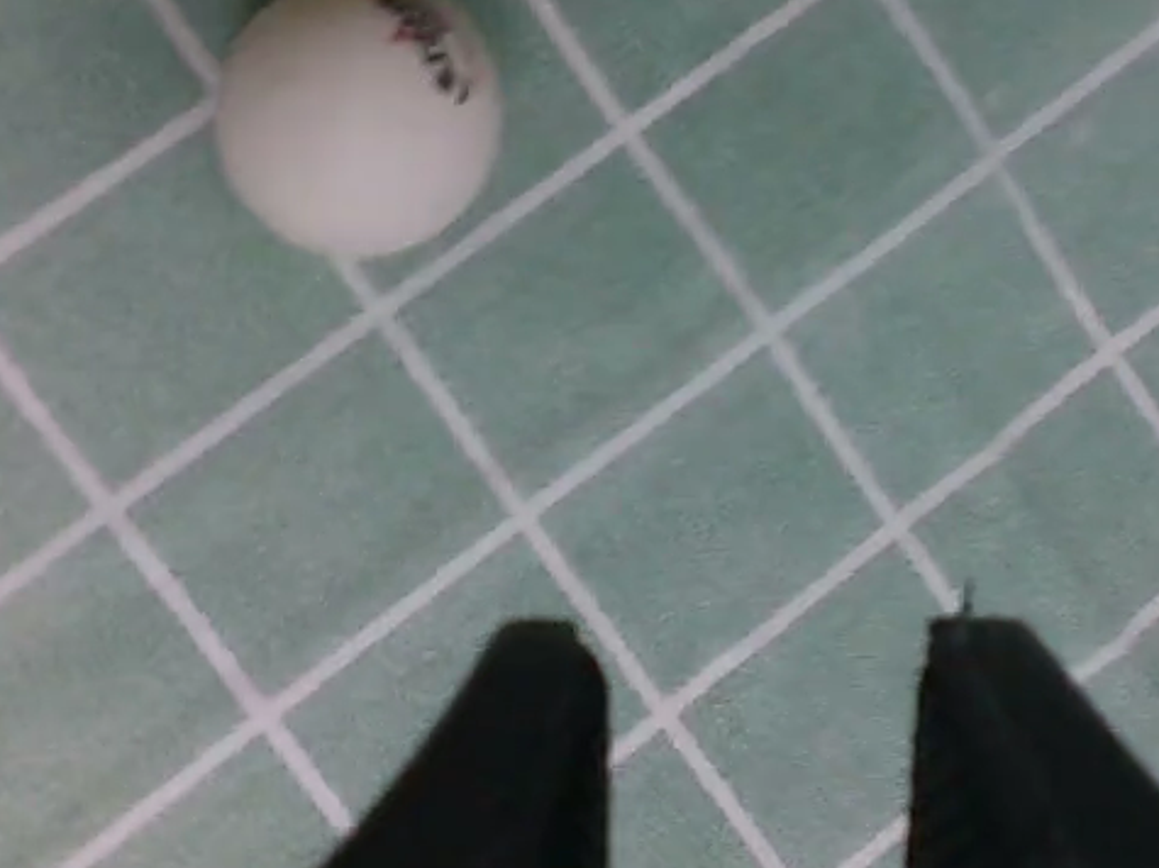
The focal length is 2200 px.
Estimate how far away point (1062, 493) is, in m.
0.348
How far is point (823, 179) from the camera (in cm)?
33.6
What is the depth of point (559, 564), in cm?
32.5
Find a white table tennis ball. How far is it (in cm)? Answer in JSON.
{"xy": [357, 125], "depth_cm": 28.7}
